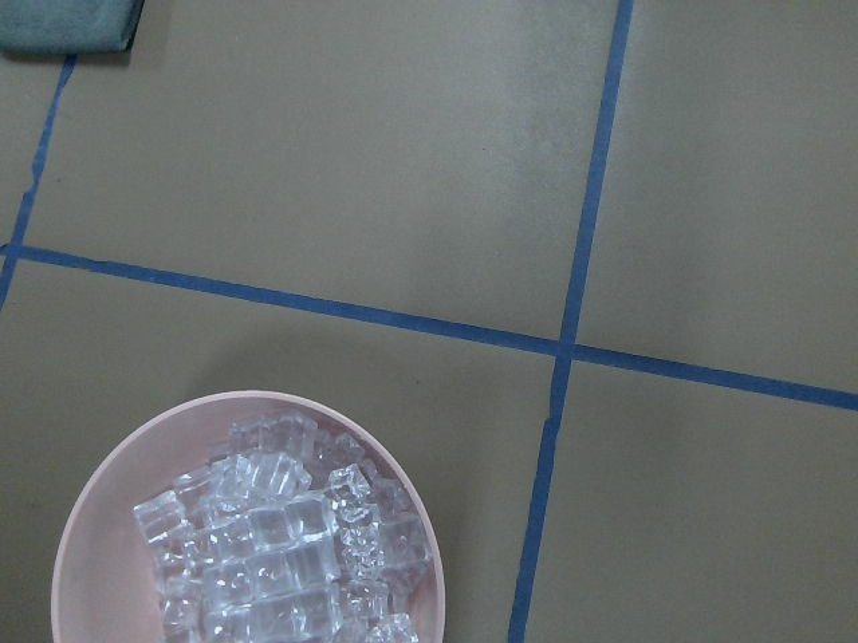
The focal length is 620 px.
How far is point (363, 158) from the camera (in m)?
0.435
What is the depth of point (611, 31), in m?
0.427
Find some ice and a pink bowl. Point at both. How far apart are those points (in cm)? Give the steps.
Ice: at (224, 582), depth ≈ 34.6 cm
Pink bowl: at (102, 592), depth ≈ 34.1 cm
Offset across the image ≈ 6.6 cm
Depth offset = 34.6 - 34.1 = 0.5 cm
Distance = √(offset across the image² + depth offset²) = √(6.6² + 0.5²) = 6.6 cm
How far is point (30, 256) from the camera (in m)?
0.454
